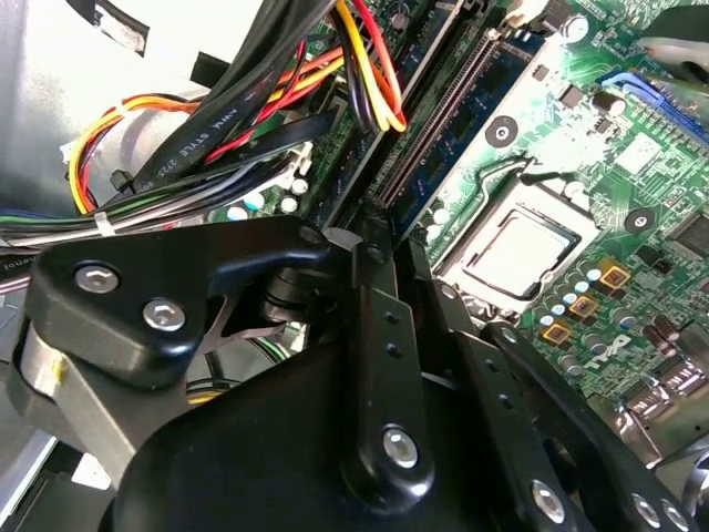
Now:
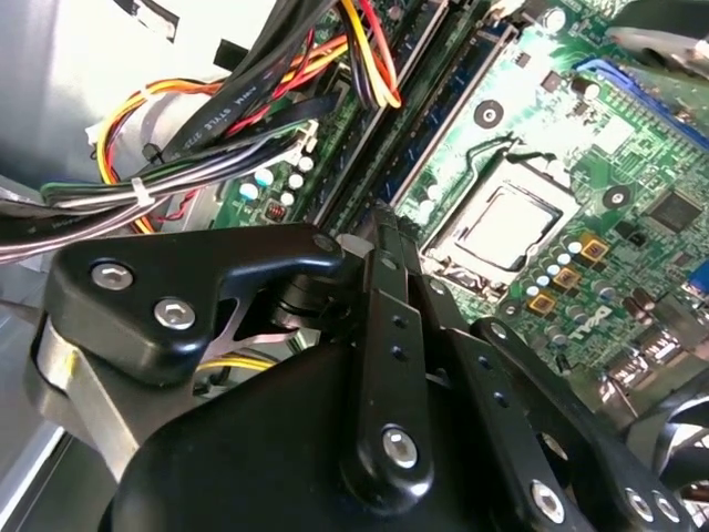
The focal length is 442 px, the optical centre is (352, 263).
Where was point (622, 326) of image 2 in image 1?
[641, 355]
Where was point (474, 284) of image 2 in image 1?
[483, 312]
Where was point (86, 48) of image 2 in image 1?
[59, 58]
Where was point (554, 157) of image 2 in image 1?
[573, 178]
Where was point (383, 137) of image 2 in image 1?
[385, 158]
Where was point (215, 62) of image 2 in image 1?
[192, 79]
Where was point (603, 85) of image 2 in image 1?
[628, 101]
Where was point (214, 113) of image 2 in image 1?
[189, 138]
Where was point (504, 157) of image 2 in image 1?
[518, 178]
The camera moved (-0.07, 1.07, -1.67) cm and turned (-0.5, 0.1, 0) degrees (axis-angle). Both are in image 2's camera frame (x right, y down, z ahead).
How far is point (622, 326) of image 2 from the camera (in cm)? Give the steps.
In image 1: (641, 355)
Lens distortion: small
With the camera's turn undone = (641, 355) rotated by (0.5, -0.1, 0) degrees = (639, 351)
Parallax in y = 351 − 326 = 25 px
Pixels from centre = 351 − 263 = 88 px
Depth = (focal length × move down − pixels from centre × move ahead) ÷ parallax = (442 × 1.07 − 88 × (-1.67)) ÷ 25 = (472.94 − (-146.96)) ÷ 25 = 619.9 ÷ 25 = 24.8 cm
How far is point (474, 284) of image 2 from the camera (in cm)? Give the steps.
In image 1: (483, 312)
Lens distortion: small
With the camera's turn undone = (483, 312) rotated by (0.5, -0.1, 0) degrees = (482, 308)
Parallax in y = 308 − 284 = 24 px
Pixels from centre = 308 − 263 = 45 px
Depth = (focal length × move down − pixels from centre × move ahead) ÷ parallax = (442 × 1.07 − 45 × (-1.67)) ÷ 24 = (472.94 − (-75.15)) ÷ 24 = 548.09 ÷ 24 = 22.8 cm
